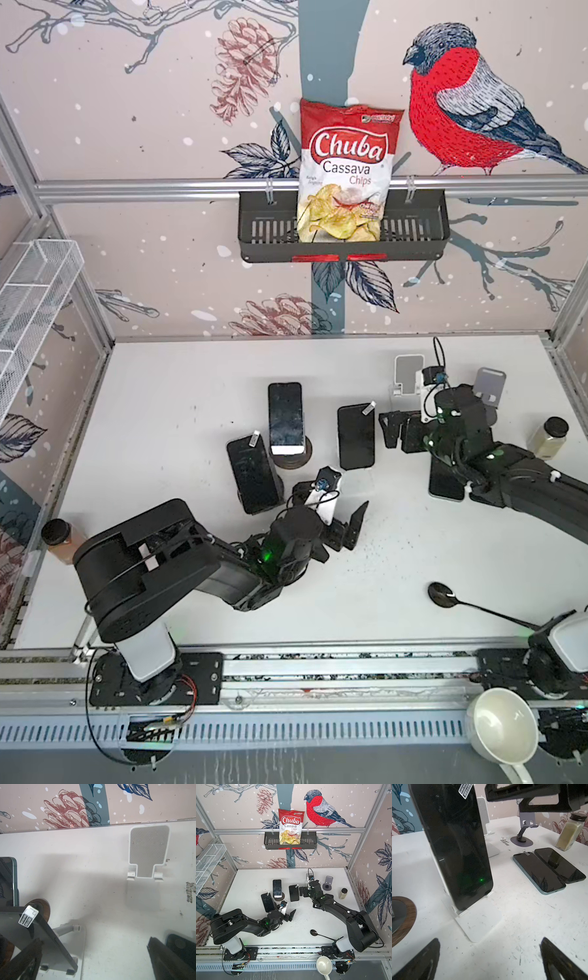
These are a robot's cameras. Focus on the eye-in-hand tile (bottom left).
1. Estimate how far the phone at [28, 933] sits to the left or right of the gripper tips. In metres, please. Use signs: + is right.
-0.072
2. Estimate how far the empty white stand at [148, 851] sits to the left or right of the gripper tips. In metres, please. Count right as positive.
0.098
3. Which way, up or down in its own camera frame, should the end effector shift to point directly at the empty white stand at [148, 851]?
up
4. What is the depth gap between the gripper fingertips and the empty white stand at [148, 851], along the approach direction only, in metres?
0.138
